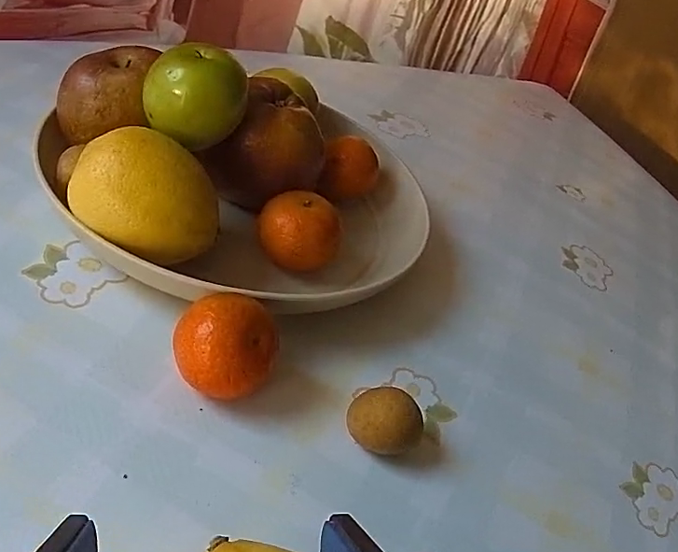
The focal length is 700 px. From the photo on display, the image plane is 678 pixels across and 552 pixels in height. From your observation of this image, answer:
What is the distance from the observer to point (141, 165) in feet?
0.843

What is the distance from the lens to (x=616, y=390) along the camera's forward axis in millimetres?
343

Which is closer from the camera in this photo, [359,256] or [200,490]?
[200,490]

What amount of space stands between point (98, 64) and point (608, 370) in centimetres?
29.9

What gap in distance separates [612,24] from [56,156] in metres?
0.717

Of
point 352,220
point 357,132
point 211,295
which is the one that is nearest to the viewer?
point 211,295

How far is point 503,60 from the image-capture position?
2.513 feet

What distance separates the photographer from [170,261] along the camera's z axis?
0.892ft

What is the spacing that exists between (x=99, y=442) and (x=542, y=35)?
0.712 metres

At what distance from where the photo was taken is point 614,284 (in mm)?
423

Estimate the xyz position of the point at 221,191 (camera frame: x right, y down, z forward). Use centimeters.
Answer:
(-5.5, -4.1, 32.8)

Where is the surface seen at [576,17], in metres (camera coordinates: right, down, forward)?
(0.293, -0.310, 0.763)

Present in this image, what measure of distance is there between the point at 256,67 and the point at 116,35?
0.166 metres

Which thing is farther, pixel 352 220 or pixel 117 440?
pixel 352 220

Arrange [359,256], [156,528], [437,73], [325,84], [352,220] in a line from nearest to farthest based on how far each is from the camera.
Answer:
[156,528], [359,256], [352,220], [325,84], [437,73]

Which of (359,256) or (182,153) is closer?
(182,153)

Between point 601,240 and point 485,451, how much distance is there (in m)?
0.240

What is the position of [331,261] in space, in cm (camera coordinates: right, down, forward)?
(-0.3, -0.7, 33.1)

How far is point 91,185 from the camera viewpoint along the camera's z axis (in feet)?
0.836

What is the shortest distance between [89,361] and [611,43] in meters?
0.771

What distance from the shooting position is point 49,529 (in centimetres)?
19.2

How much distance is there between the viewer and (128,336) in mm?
262

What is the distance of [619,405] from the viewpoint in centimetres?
33.4
